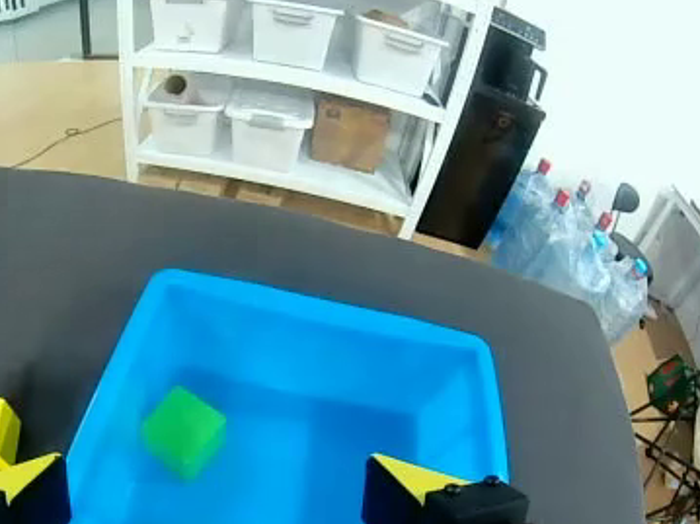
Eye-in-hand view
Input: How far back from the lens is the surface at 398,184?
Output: 5.3 feet.
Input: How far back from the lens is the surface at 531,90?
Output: 4.6 feet.
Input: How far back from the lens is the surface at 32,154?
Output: 4.7 feet.
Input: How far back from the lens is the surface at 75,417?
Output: 0.6 feet.
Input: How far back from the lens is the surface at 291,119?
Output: 4.3 feet.
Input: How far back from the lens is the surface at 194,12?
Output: 3.5 feet.
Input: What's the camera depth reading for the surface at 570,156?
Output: 5.6 feet.
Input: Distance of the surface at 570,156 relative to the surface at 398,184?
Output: 2.9 feet.
